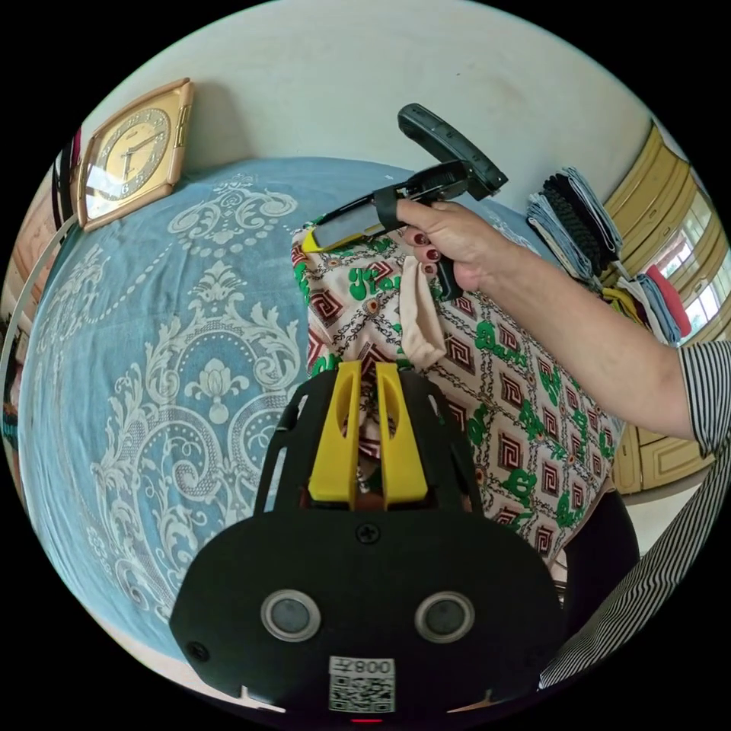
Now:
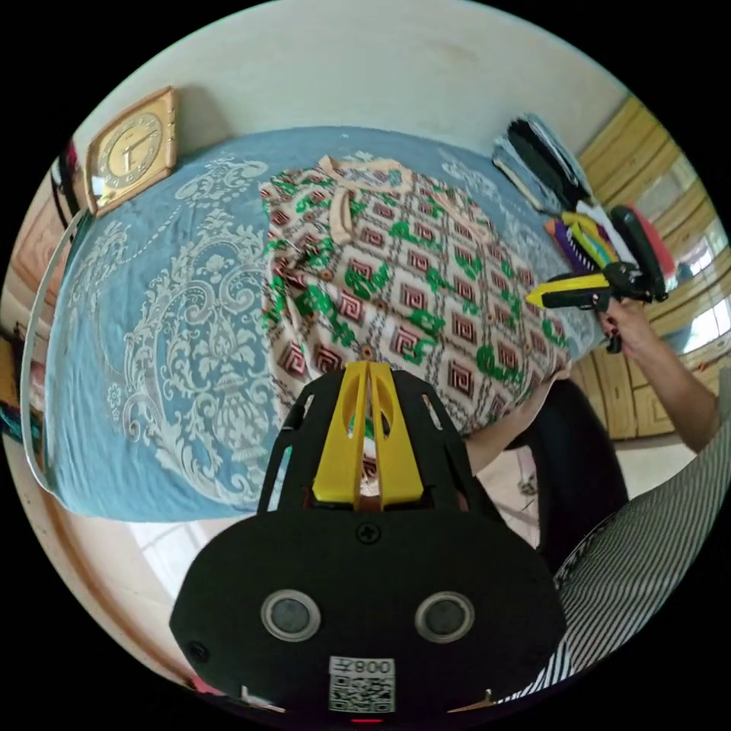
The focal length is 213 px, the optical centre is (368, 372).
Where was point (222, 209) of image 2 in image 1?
[229, 264]
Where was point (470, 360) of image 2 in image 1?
[552, 516]
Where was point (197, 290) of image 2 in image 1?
[189, 430]
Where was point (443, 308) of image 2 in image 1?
[535, 459]
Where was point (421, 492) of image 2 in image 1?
on the gripper
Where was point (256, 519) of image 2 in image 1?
on the gripper
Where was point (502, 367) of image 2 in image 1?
[572, 510]
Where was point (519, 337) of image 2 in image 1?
[585, 467]
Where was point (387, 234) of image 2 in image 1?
[475, 347]
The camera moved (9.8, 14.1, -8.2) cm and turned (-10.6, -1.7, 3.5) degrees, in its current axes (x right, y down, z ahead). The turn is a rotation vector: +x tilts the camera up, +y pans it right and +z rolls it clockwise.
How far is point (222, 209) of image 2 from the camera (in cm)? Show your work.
Match in image 1: (229, 264)
Lens distortion: too large to triangulate
Depth ≈ 26.0 cm
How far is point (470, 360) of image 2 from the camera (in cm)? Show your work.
Match in image 1: (552, 516)
Lens distortion: too large to triangulate
Depth ≈ 26.0 cm
